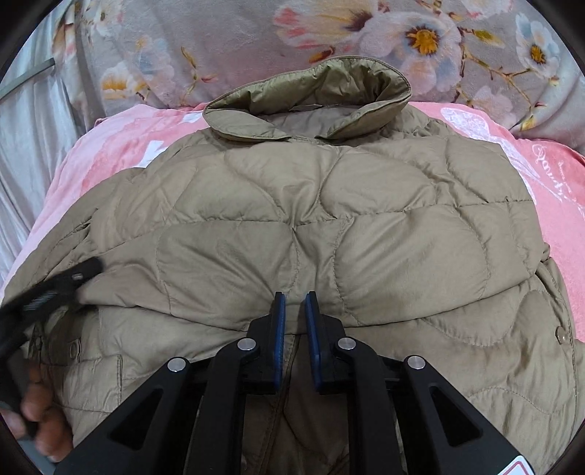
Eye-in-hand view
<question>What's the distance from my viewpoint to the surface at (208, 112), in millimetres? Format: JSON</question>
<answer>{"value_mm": 259}</answer>
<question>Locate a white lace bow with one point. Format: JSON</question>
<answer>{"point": null}</answer>
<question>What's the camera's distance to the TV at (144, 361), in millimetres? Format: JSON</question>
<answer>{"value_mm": null}</answer>
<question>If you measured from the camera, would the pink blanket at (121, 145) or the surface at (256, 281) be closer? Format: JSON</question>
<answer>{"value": "surface at (256, 281)"}</answer>
